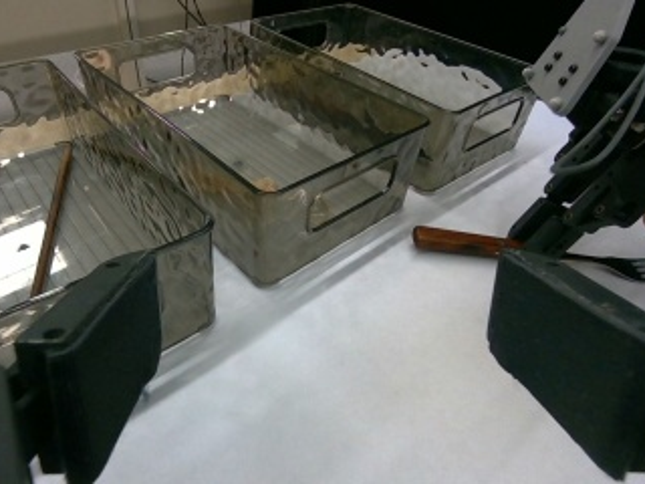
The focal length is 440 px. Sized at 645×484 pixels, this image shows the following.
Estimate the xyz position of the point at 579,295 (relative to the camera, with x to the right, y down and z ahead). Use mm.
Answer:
(43, 9, 75)

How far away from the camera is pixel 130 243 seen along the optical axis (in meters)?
0.30

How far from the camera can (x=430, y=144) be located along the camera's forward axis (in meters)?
0.35

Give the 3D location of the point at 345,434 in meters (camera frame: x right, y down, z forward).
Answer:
(0.011, 0.095, 0.218)

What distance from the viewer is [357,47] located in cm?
55.9

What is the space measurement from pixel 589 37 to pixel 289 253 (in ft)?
0.66

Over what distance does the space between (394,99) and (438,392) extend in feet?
0.75

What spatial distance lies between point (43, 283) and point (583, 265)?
0.37 meters

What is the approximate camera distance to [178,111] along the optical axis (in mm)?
449

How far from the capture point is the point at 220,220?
11.03 inches

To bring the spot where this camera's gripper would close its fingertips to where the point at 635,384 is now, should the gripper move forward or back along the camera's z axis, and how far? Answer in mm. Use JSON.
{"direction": "back", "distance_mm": 49}

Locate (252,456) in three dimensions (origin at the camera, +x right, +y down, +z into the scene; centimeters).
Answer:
(-3.3, 10.1, 20.4)

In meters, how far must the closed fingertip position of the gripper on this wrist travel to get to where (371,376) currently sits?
0.15

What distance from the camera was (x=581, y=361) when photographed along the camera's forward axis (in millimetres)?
74

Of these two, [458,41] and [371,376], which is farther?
[458,41]

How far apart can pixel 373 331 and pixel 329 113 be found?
20.5 centimetres

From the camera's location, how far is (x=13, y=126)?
348 mm

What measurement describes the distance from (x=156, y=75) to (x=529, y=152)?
37.9cm

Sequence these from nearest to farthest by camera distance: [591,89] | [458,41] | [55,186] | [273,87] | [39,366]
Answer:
1. [39,366]
2. [591,89]
3. [55,186]
4. [273,87]
5. [458,41]

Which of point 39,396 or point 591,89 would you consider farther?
point 591,89

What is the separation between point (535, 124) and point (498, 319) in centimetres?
47.7

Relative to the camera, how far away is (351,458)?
20.9 centimetres

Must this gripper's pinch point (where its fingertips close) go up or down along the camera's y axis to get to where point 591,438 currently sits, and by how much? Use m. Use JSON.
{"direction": "down", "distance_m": 0.024}

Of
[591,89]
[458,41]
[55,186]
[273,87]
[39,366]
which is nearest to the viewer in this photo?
[39,366]

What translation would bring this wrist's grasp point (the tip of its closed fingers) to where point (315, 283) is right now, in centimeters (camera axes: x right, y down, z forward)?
(-0.7, 2.0, 17.8)

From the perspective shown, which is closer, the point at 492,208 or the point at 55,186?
the point at 55,186

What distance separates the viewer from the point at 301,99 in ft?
1.32
